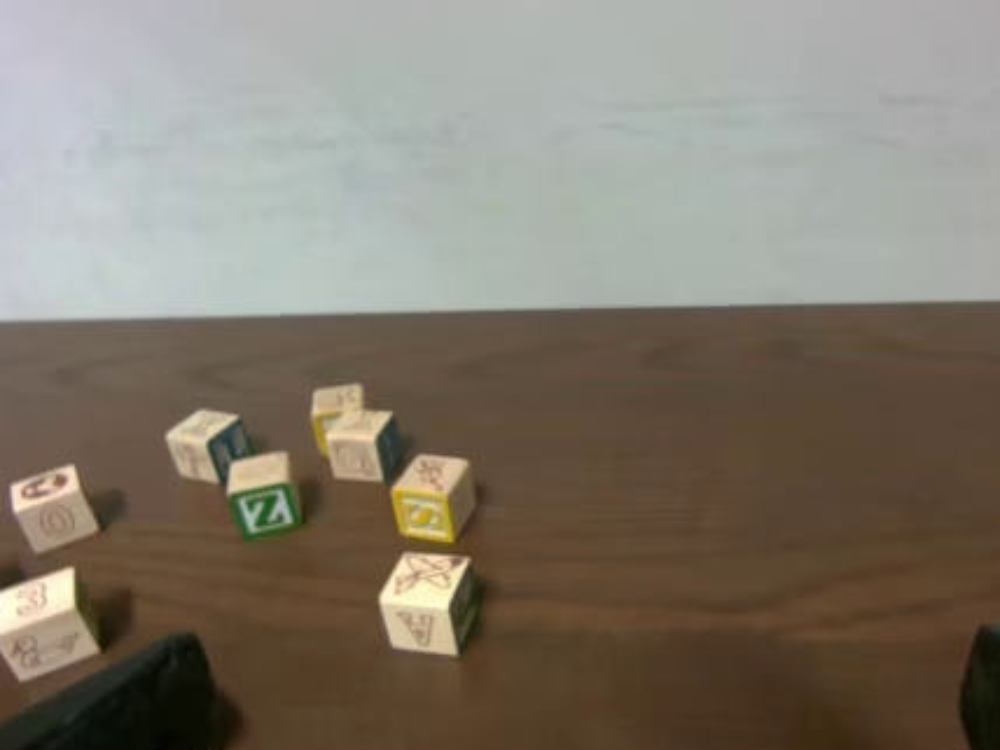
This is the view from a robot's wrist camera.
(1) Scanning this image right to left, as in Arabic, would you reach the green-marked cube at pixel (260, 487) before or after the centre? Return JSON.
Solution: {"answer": "after"}
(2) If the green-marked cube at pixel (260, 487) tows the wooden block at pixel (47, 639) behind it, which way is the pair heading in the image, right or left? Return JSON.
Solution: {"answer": "right"}
